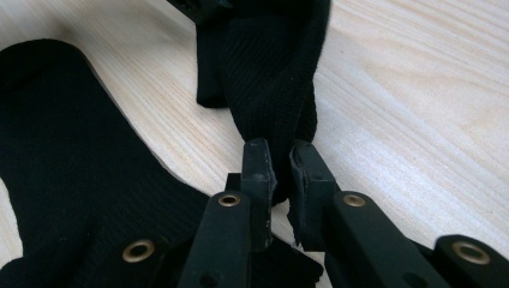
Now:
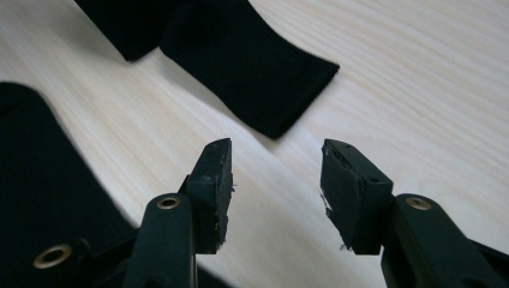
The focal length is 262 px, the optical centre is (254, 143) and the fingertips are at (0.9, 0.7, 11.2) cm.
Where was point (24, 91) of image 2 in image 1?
[61, 48]
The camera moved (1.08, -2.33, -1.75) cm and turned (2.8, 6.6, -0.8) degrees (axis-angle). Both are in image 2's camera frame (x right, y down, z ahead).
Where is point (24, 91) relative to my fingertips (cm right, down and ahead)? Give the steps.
In image 1: (61, 48)
Lens distortion: small
With the camera's turn undone = (61, 48) rotated by (-2.8, -6.6, 0.8) degrees = (15, 51)
Shift in y = 51 - 91 = -40 px
Pixels from centre = 51 - 143 = -92 px
Depth = (focal length * move down - pixels from centre * move ahead) / shift = (262 * (-2.33) - (-92) * (-1.75)) / (-40) = (-610.46 - 161) / (-40) = -771.46 / (-40) = 19.3 cm
Right of the camera ~ -17.1 cm
Down from the camera ~ -3.9 cm
Offset = (right, down, depth) - fingertips = (-17.1, -3.9, 19.3) - (0.9, 0.7, 11.2) = (-18.0, -4.6, 8.1) cm
Would the fingertips close on that exact spot? no
